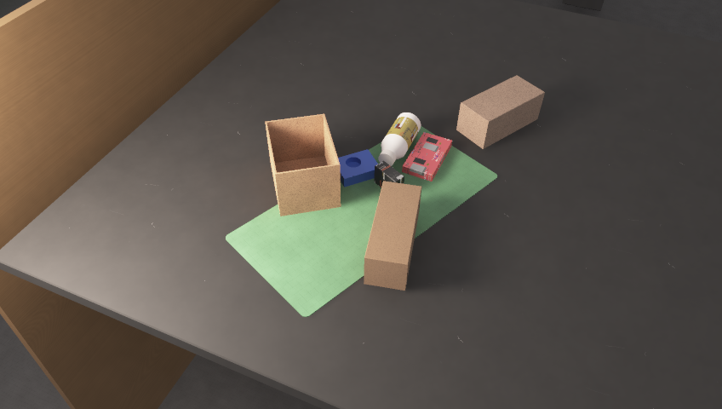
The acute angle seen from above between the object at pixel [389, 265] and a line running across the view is 79°.
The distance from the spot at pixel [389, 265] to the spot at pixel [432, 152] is 0.32 m.
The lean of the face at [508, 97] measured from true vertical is 90°.
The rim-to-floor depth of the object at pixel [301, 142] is 0.10 m.
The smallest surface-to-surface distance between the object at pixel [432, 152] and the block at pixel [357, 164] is 0.04 m.
